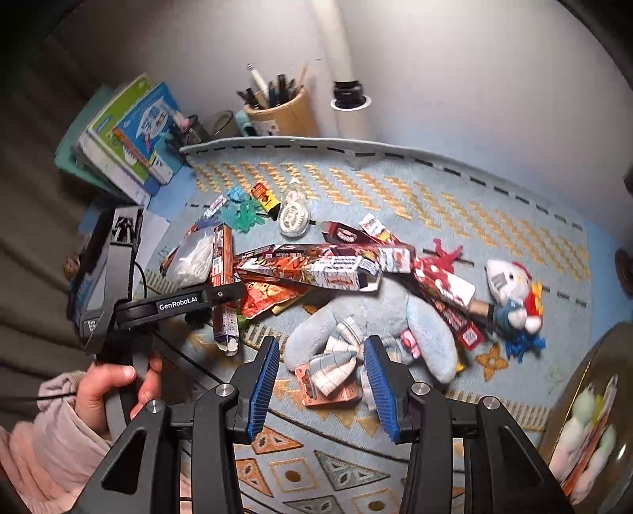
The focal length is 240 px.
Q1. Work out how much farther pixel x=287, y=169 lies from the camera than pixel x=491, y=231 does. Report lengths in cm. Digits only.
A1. 9.5

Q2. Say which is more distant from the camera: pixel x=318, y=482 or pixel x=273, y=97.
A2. pixel x=273, y=97

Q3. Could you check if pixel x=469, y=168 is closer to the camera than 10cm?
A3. No

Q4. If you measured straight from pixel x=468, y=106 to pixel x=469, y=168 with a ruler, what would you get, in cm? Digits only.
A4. 8.7

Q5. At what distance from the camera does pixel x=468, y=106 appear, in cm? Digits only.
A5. 20.6

